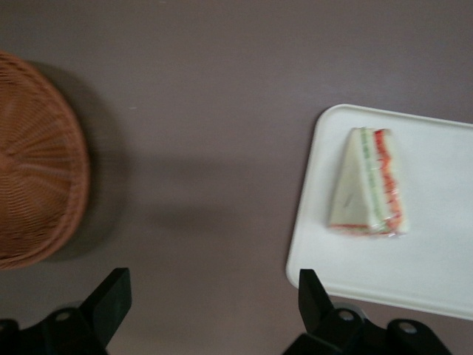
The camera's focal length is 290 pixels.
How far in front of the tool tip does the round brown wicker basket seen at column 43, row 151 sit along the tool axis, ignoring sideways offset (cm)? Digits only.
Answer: 24.7
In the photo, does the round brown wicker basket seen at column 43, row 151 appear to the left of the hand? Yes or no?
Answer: yes
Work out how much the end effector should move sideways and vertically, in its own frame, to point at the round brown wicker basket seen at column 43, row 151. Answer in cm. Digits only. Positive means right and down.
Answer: -25.9, -5.4
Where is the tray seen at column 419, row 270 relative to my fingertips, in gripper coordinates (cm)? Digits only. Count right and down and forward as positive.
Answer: 27.1, 11.3, 22.5
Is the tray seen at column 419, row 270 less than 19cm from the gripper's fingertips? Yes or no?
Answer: no
